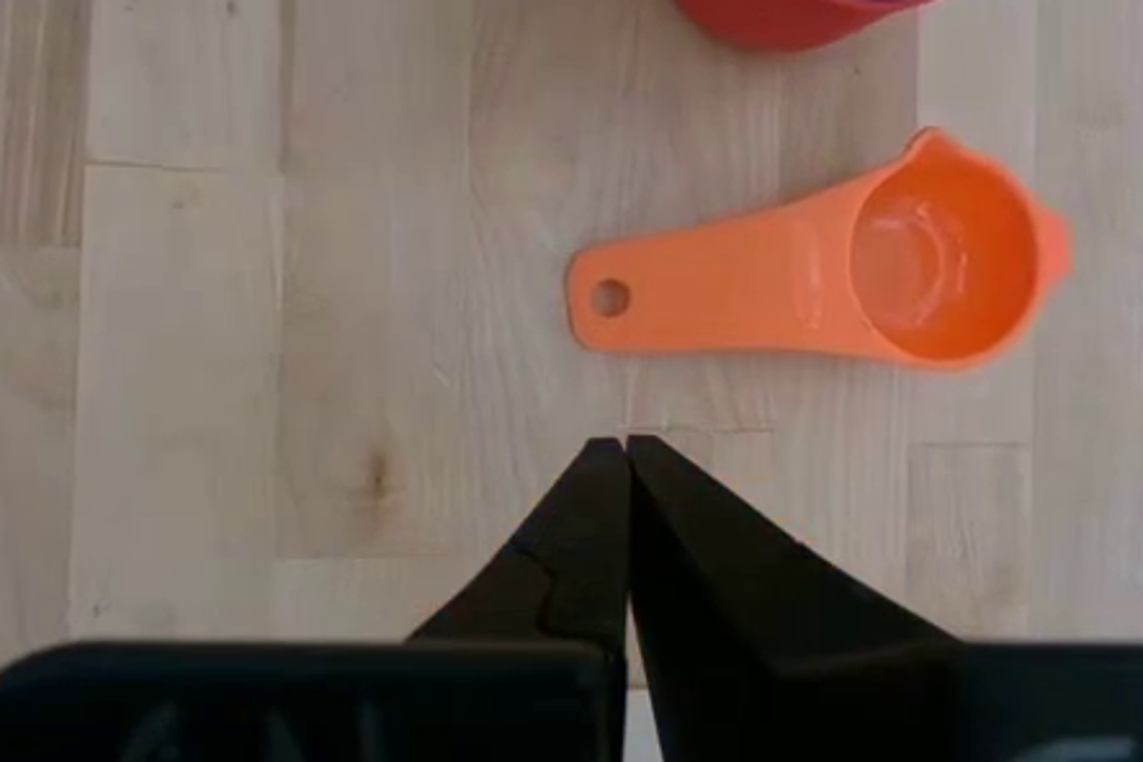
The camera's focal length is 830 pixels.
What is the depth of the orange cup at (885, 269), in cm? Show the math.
Physical span ≈ 11.5 cm
Endpoints: (655, 352), (1050, 211)
Span in pixels = √((1050 − 655)² + (352 − 211)²) = 419 px
Depth = focal length × physical span ÷ span in pixels = 830 × 11.5 ÷ 419 = 22.8 cm
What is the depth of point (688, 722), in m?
0.075
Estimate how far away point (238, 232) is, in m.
0.208
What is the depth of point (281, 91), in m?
0.211
